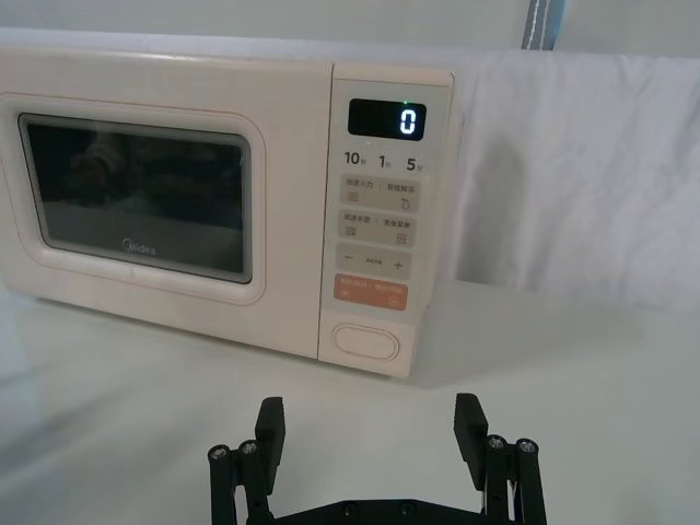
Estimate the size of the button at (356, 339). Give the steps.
Physical span ≈ 5.6 cm
Edge pixels: (333, 335), (398, 348)
Span in pixels = √((398 − 333)² + (348 − 335)²) = 66 px
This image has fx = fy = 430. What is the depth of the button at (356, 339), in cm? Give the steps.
Distance = focal length × physical span ÷ span in pixels = 430 × 5.6 ÷ 66 = 36.5 cm
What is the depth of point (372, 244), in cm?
32.8
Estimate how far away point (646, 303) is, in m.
0.621
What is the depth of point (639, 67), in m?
0.533
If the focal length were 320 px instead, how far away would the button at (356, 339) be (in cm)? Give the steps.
Distance = focal length × physical span ÷ span in pixels = 320 × 5.6 ÷ 66 = 27.2 cm
